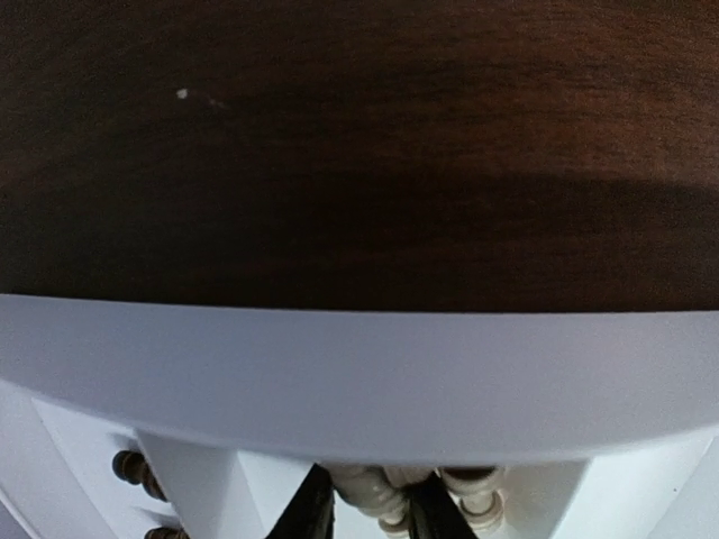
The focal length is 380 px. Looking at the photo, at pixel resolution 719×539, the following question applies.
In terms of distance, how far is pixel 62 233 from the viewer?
0.273 feet

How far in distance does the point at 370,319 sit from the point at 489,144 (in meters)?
0.042

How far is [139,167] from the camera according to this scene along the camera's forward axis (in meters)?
0.075

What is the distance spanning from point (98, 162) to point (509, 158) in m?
0.096

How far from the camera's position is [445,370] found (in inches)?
2.37

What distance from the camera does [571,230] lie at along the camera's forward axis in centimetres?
7.2

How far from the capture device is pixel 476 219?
7.3cm

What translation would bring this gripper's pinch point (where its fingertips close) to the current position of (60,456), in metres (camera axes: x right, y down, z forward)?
(-0.139, 0.026, 0.024)

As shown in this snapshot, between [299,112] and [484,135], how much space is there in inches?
1.43

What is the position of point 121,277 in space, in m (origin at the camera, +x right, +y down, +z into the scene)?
(-0.066, -0.001, 0.086)

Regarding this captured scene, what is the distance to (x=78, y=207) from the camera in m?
0.080

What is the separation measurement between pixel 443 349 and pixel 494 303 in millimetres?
21

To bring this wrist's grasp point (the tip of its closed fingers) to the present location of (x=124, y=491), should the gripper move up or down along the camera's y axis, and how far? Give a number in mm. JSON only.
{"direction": "down", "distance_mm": 36}

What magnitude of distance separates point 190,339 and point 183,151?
4.1cm

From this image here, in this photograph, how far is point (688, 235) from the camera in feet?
0.223

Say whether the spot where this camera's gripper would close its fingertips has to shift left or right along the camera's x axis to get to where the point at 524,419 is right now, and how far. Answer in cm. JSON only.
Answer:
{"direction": "right", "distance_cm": 2.1}

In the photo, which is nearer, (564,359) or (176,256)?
(564,359)

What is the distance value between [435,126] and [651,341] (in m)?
0.063

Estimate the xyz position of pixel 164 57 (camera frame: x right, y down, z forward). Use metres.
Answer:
(-0.045, -0.049, 0.066)

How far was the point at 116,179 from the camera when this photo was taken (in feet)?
0.251

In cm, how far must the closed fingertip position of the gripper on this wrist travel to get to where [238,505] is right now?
4.3

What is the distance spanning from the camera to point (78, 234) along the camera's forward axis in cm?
8.3

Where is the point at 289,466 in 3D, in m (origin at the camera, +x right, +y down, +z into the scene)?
(-0.023, 0.053, 0.098)
